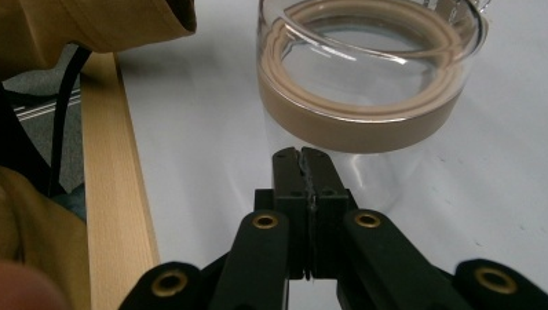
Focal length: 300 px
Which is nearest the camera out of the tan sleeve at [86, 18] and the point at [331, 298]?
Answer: The point at [331, 298]
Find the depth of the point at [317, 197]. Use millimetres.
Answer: 77 mm
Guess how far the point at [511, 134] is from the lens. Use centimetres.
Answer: 19.6 cm
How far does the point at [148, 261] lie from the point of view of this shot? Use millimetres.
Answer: 176 mm
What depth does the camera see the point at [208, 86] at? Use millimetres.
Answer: 240 mm
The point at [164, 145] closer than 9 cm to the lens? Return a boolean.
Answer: False
